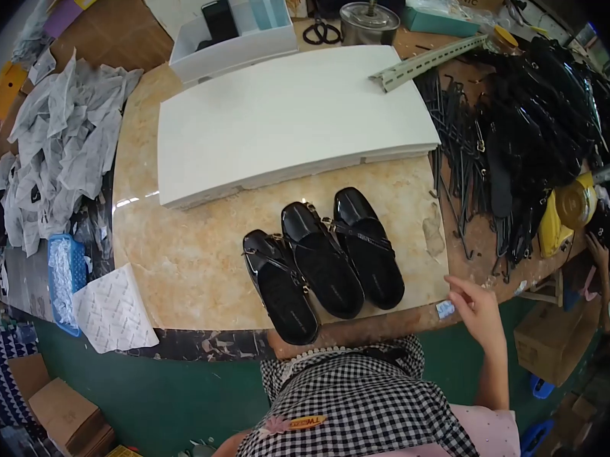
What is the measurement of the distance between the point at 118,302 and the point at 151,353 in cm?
16.0

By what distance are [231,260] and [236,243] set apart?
0.036 metres

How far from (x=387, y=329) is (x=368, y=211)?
237 mm

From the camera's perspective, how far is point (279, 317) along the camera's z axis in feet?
1.339

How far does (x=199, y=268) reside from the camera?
44.7 cm

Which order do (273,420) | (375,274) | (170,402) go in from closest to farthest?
1. (273,420)
2. (375,274)
3. (170,402)

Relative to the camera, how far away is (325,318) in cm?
42.2

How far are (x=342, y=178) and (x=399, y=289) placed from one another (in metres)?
0.231

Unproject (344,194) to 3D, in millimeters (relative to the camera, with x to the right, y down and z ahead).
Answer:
(71, -61, 416)

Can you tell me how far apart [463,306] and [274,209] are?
1.253ft

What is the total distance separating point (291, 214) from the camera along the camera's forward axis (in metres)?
0.455

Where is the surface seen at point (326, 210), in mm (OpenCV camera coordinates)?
(41, -33, 440)

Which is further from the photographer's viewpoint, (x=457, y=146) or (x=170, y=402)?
(x=170, y=402)

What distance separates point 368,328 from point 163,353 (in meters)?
0.495

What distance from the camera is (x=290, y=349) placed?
427 millimetres

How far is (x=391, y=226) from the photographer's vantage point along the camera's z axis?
0.426m

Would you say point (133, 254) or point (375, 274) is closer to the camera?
point (375, 274)

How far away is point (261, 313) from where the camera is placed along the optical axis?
43.2cm

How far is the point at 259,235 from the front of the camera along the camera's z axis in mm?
422

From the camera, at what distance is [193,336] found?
1.466 feet

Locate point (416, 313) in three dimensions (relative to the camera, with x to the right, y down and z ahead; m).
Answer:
(0.226, 0.170, 0.411)

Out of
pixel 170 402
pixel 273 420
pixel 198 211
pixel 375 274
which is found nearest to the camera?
pixel 273 420

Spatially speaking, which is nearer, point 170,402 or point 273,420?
point 273,420
